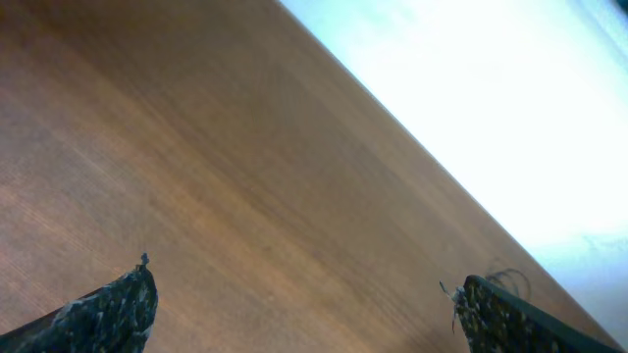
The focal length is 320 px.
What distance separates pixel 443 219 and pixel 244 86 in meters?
0.475

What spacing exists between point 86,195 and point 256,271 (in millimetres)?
213

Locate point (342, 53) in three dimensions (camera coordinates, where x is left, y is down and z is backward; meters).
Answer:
(-0.063, -0.275, -0.704)

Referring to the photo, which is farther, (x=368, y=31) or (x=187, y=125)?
(x=368, y=31)

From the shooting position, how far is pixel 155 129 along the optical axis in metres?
0.415

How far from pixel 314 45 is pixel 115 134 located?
17.01 inches

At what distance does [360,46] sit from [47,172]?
0.580 m

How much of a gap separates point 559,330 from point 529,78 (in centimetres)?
64.3

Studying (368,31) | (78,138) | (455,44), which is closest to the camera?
(78,138)

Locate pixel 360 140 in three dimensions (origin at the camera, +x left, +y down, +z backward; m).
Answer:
(-0.090, -0.072, -0.625)

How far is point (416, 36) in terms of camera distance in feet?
2.009

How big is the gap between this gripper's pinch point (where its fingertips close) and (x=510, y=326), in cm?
5.2

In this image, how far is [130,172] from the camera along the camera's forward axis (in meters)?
0.379

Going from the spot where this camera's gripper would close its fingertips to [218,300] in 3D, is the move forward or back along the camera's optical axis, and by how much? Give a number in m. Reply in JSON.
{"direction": "forward", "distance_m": 0.281}

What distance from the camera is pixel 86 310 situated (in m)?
0.067

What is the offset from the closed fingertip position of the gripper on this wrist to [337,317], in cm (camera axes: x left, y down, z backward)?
(-3.3, 16.4, -35.4)

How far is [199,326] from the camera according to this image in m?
0.355

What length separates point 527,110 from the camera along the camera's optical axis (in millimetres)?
605

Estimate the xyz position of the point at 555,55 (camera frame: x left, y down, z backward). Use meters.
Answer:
(-0.406, -0.205, -0.530)

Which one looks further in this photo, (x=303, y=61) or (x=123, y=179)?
(x=303, y=61)

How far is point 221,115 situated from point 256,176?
0.108 meters

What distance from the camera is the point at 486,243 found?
71.6 centimetres

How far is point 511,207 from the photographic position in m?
0.755

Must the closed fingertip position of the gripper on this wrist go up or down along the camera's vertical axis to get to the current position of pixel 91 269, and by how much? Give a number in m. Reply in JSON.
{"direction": "down", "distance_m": 0.060}

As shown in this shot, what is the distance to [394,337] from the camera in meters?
0.488

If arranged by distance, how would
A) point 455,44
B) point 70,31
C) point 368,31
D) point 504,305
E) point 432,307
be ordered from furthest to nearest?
point 368,31 → point 455,44 → point 432,307 → point 70,31 → point 504,305

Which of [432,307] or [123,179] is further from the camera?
[432,307]
